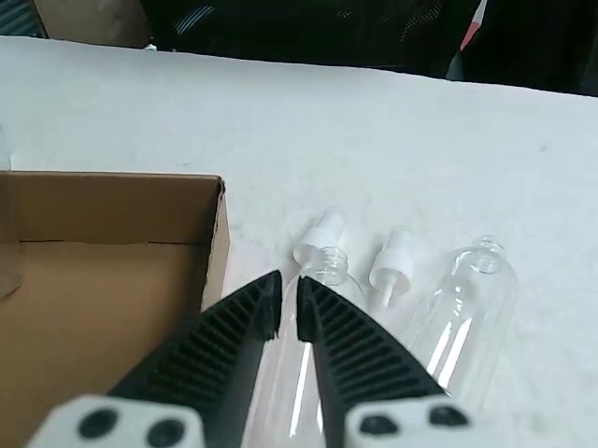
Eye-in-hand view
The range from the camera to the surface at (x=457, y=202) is 336 mm.
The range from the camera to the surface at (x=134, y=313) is 251 mm.
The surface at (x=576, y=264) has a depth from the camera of 296 mm.
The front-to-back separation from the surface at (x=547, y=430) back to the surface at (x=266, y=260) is 68 mm.
